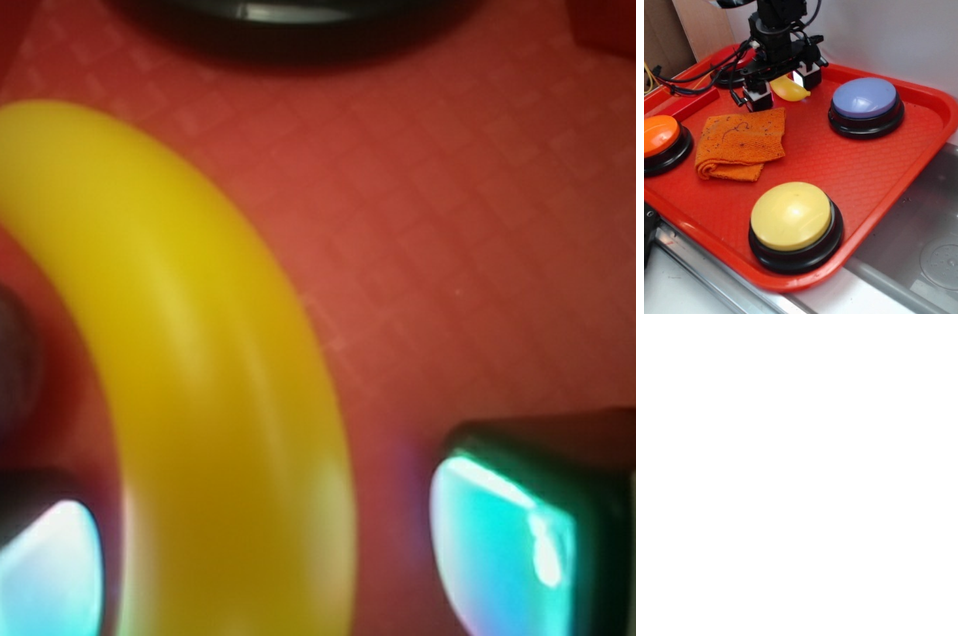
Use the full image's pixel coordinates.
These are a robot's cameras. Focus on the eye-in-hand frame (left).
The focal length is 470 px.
Find the depth of point column 561, row 234.
a: 5.0 centimeters
b: 19.7 centimeters
c: 10.0 centimeters
d: 2.5 centimeters
c: 10.0 centimeters

What's the depth of point column 544, row 271 in this frame?
a: 9.8 centimeters
b: 5.3 centimeters
a: 9.8 centimeters

Could you check if point column 36, row 458 is closer to the camera than 20 centimeters?
a: No
b: Yes
b: Yes

depth from camera for point column 442, row 225
a: 22.2 centimeters
b: 14.7 centimeters
c: 9.8 centimeters
c: 9.8 centimeters

How far away from the viewer does point column 404, row 210 sit?
a: 9.8 centimeters
b: 2.6 centimeters
c: 5.0 centimeters
d: 1.3 centimeters
a: 9.8 centimeters

Depth to point column 494, row 202, please.
a: 10.0 centimeters
b: 5.9 centimeters
a: 10.0 centimeters

Depth of point column 544, row 301 from the viewer?
a: 2.2 centimeters
b: 9.7 centimeters
c: 4.6 centimeters
d: 1.0 centimeters
b: 9.7 centimeters

